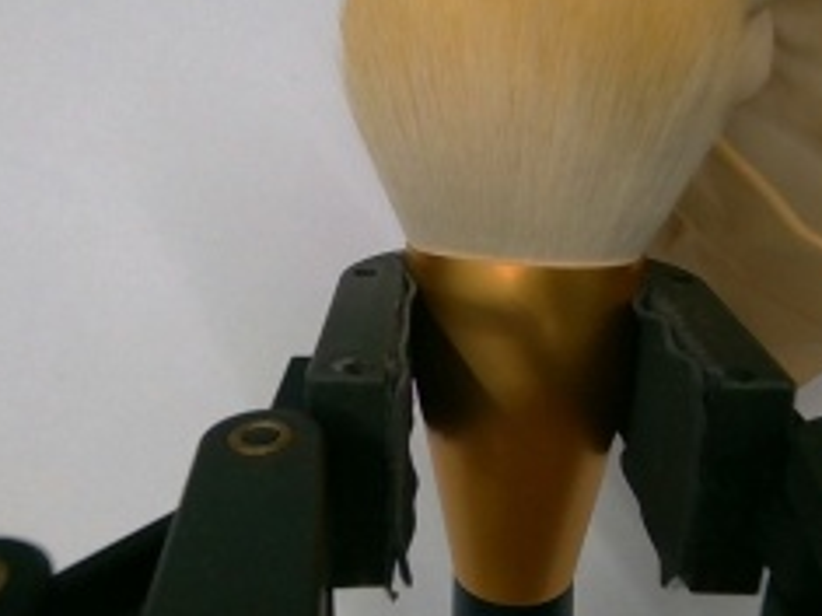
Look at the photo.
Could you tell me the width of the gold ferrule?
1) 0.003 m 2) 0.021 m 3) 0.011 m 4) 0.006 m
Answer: 2)
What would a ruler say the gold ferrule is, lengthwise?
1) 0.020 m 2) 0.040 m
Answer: 2)
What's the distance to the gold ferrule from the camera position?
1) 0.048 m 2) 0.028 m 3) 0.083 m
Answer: 3)
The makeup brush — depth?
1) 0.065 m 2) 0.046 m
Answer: 1)
